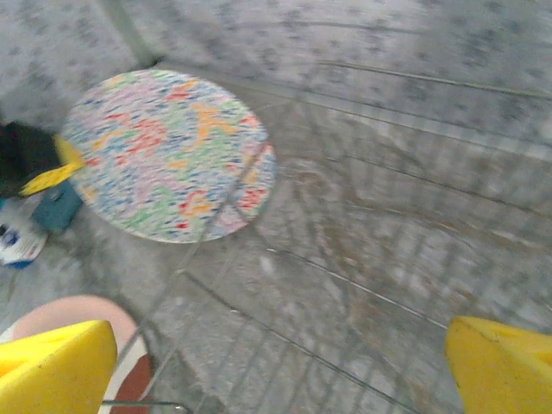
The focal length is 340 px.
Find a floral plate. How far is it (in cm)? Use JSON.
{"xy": [166, 140], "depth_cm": 42.8}
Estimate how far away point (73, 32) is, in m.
0.581
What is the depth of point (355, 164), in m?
0.441
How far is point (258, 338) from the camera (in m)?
0.359
